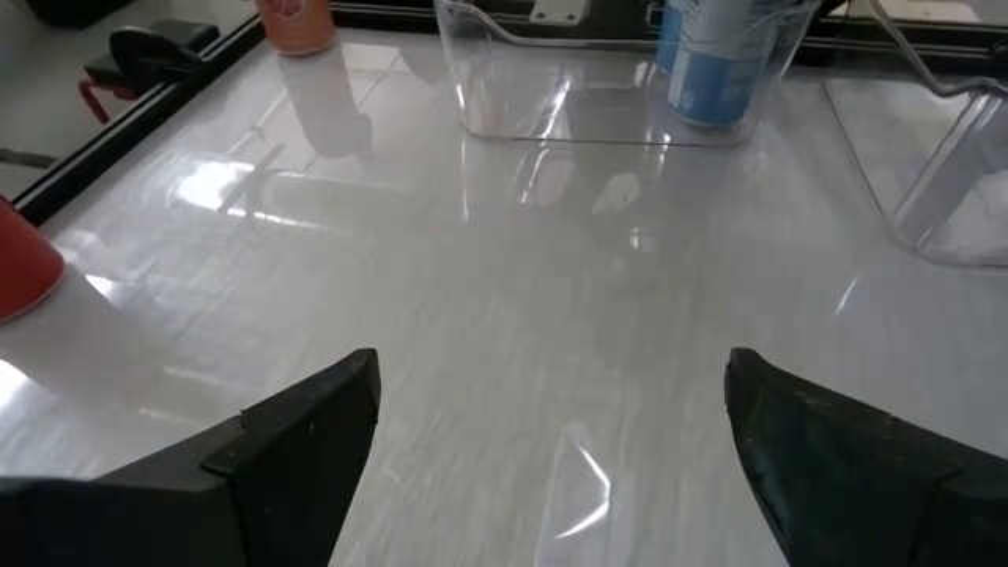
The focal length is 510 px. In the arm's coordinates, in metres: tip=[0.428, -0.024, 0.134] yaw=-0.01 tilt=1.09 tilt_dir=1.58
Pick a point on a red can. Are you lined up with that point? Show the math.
Red can: pixel (29, 257)
Going straight down, the gripper lands at: (546, 562)
Error right in the image ≈ -0.301 m
Error up in the image ≈ 0.158 m
Image right, in the arm's axes = (cos(yaw), sin(yaw)) = (cos(-0.01), sin(-0.01)) = (1.000, -0.010)
Image up, in the arm's axes = (-sin(yaw), cos(yaw)) = (0.010, 1.000)
Move = error right × image right + error up × image up = -0.301 × (1.000, -0.010) + 0.158 × (0.010, 1.000) = (-0.299, 0.161) m
Goal = tip + move = (0.428, -0.024) + (-0.299, 0.161) = (0.129, 0.137) m
Distance to move = √((-0.299)² + 0.161²) = 0.340 m
Lined up (within 0.02 m)? 0.340 ≥ 0.02, so no
